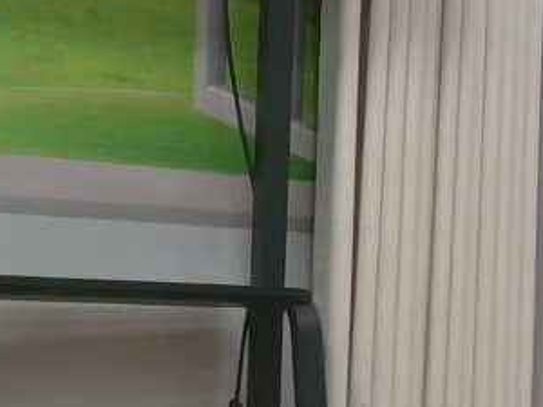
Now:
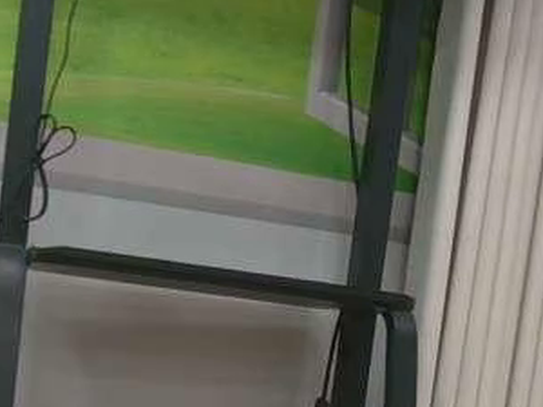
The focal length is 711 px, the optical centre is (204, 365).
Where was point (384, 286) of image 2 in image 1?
[288, 282]
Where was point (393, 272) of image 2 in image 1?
[296, 265]
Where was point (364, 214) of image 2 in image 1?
[261, 207]
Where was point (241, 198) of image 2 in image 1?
[135, 201]
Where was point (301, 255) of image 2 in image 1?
[203, 255]
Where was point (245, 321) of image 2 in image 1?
[151, 328]
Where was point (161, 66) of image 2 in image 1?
[37, 71]
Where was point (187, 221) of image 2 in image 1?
[80, 230]
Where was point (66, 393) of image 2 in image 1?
out of view
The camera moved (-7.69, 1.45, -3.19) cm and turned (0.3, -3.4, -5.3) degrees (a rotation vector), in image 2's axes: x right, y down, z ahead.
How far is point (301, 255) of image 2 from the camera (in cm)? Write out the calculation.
Same point in image 1: (203, 255)
Lens distortion: small
Corrected for the turn = (203, 255) rotated by (-0.3, 3.4, 5.3) degrees = (255, 261)
Shift in x = 255 − 301 = -46 px
Pixels from centre = 255 − 204 = 51 px
Depth = (focal length × move right − pixels from centre × move ahead) ÷ shift = (711 × (-7.69) − 51 × (-3.19)) ÷ (-46) = (-5467.59 − (-162.69)) ÷ (-46) = -5304.9 ÷ (-46) = 115.3 cm
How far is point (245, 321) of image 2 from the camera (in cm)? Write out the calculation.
Same point in image 1: (151, 328)
Lens distortion: small
Corrected for the turn = (151, 328) rotated by (-0.3, 3.4, 5.3) degrees = (197, 329)
Shift in x = 197 − 245 = -48 px
Pixels from centre = 197 − 204 = -7 px
Depth = (focal length × move right − pixels from centre × move ahead) ÷ shift = (711 × (-7.69) − (-7) × (-3.19)) ÷ (-48) = (-5467.59 − 22.33) ÷ (-48) = -5489.92 ÷ (-48) = 114.4 cm
